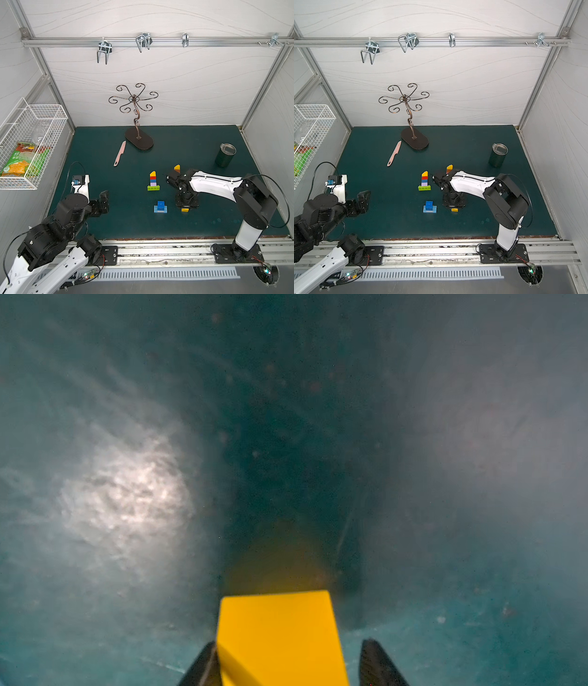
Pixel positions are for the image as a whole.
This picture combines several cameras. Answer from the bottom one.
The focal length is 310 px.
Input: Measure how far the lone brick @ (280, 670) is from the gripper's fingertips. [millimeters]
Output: 21 mm.
